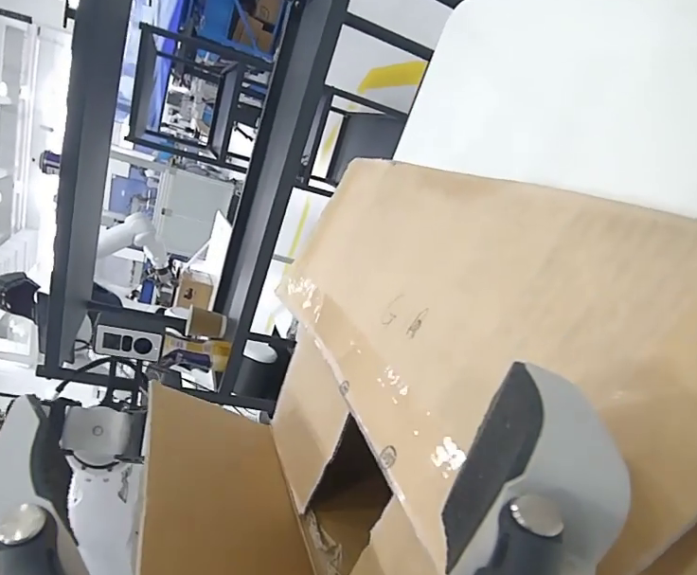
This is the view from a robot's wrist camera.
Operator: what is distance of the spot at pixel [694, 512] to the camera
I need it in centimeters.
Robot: 10.1 cm
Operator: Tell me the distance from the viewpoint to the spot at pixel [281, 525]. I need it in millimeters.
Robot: 280 mm
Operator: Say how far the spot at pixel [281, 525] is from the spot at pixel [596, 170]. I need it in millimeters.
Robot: 338 mm
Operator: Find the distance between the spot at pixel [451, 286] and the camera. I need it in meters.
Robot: 0.202 m
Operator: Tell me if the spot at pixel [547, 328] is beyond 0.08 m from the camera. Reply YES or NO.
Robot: YES
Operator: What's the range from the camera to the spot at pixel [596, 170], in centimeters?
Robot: 36.4 cm
